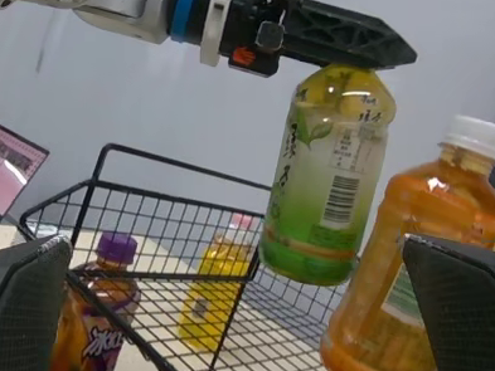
A guess about which side of the white cap seen at (485, 138) the green-capped bottle seen at (343, 107) is on turned out incorrect. Which side was guessed, right or left?
a: right b: left
Answer: a
If a gripper can open just wide enough to grasp the white cap seen at (485, 138), can it open wide enough to grasp the green-capped bottle seen at (343, 107)?
a: no b: yes
Answer: a
If a scanner moves across this frame left to right, which of the white cap seen at (485, 138) or the green-capped bottle seen at (343, 107) gets scanned earlier?
a: the white cap b: the green-capped bottle
Answer: b
